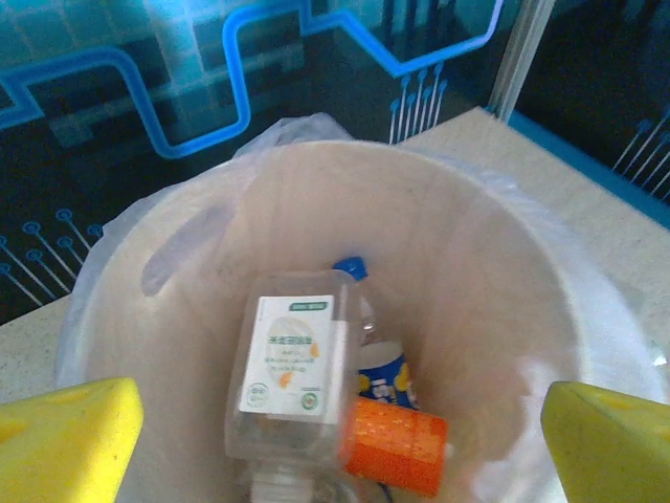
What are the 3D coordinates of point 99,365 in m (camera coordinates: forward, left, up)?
(0.199, 0.116, -0.056)

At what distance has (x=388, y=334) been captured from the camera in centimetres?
41.9

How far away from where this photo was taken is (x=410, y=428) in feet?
0.992

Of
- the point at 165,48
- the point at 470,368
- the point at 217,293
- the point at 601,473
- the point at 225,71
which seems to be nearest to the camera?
the point at 601,473

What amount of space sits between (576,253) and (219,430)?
27.7 centimetres

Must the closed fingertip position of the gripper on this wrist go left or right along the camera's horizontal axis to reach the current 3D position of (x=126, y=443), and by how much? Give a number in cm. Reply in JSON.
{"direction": "left", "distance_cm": 4.7}

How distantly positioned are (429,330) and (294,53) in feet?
1.270

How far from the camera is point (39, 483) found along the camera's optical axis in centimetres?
6.4

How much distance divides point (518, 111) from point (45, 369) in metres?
0.925

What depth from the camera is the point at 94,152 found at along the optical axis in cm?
46.3

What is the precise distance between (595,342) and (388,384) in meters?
0.204

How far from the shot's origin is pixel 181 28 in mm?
430

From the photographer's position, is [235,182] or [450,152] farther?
[450,152]

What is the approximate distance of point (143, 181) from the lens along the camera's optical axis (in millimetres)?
523

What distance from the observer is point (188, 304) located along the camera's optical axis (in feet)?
1.010

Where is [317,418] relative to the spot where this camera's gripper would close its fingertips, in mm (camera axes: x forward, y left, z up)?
(177, 13, -77)

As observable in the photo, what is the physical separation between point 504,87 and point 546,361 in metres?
0.738

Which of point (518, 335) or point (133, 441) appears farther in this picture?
point (518, 335)

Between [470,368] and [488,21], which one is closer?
[470,368]

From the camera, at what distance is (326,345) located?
29.1cm

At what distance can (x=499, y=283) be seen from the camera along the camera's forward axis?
271mm

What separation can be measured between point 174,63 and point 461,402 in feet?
1.468

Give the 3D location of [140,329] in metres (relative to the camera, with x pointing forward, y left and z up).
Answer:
(0.251, 0.120, -0.049)

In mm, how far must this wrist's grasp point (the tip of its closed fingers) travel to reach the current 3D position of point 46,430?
56

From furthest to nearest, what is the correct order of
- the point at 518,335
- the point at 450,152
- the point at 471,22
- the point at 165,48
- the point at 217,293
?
the point at 450,152
the point at 471,22
the point at 165,48
the point at 217,293
the point at 518,335

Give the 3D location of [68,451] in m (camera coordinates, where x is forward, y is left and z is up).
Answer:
(0.070, 0.047, -0.035)

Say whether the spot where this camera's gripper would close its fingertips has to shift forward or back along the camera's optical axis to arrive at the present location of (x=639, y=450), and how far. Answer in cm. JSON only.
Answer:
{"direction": "back", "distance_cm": 2.8}
